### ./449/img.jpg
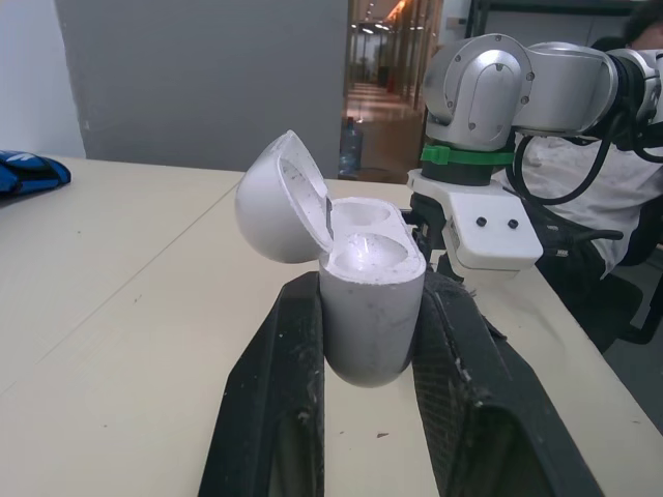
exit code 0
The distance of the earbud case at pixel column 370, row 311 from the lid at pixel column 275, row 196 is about 0.026 meters.
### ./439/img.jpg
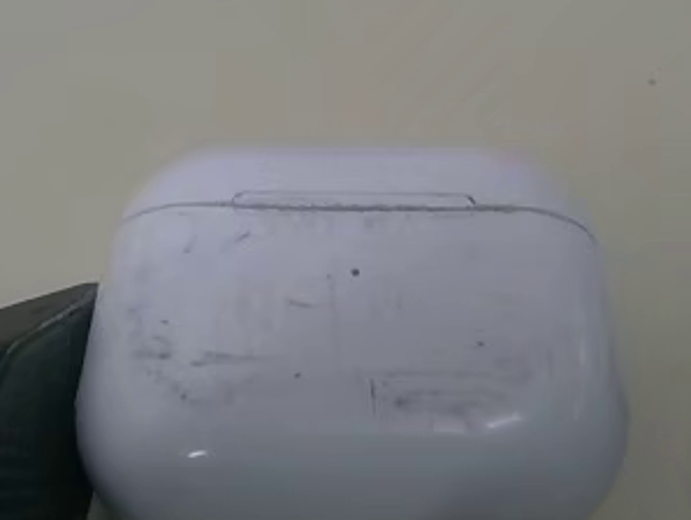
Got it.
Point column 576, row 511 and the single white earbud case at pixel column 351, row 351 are 0.024 meters apart.
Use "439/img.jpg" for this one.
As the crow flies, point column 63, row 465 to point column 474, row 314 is 0.037 meters.
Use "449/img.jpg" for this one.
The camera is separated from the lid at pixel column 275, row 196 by 0.074 meters.
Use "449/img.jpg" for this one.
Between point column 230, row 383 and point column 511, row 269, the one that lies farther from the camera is point column 511, row 269.
